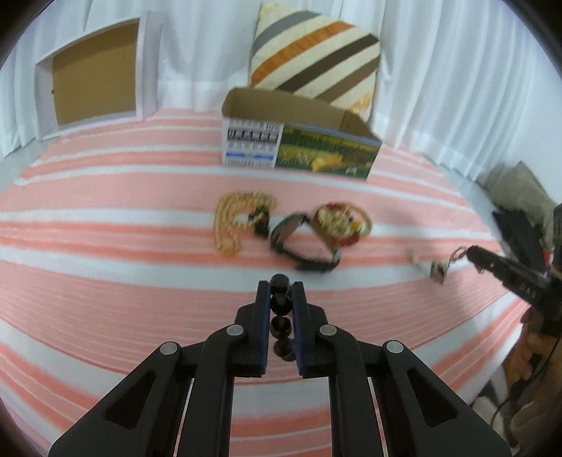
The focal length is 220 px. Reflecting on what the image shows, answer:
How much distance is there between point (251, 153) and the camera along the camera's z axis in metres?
0.321

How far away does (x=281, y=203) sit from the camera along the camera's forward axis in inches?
11.26

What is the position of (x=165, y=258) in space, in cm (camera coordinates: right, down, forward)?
(-11.1, 2.6, 19.2)

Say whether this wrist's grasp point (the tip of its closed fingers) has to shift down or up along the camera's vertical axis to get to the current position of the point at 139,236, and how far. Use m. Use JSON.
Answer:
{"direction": "up", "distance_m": 0.031}

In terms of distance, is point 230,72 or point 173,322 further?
point 230,72

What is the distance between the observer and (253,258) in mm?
216

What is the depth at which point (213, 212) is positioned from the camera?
249mm

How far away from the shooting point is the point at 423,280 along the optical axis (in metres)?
0.239

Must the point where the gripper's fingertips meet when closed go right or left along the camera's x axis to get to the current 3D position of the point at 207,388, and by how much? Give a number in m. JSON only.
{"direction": "left", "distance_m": 0.019}

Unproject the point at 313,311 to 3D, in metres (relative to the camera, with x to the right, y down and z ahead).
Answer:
(0.015, 0.034, 0.089)

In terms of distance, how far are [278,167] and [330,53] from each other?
413mm

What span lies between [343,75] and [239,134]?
0.417 meters

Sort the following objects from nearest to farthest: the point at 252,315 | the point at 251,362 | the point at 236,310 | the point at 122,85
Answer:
1. the point at 251,362
2. the point at 252,315
3. the point at 236,310
4. the point at 122,85

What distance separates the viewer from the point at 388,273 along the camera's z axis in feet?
0.777

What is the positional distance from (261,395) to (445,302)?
255 millimetres

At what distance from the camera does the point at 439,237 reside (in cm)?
32.2

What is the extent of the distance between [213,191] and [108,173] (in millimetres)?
194

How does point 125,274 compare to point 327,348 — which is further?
point 125,274

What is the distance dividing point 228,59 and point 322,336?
0.633 m

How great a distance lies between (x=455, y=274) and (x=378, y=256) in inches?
6.35

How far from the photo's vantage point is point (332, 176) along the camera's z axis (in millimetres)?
371

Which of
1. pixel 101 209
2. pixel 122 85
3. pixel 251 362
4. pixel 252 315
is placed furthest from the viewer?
pixel 122 85

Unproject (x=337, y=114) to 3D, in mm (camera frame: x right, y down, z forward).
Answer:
(142, -289, 464)

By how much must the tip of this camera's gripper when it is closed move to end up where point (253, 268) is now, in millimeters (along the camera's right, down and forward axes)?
(-25, 0, 77)

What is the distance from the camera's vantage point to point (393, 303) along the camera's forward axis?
0.206 meters

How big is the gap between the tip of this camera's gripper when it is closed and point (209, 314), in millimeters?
75

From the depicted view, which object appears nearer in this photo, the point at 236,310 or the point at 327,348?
the point at 327,348
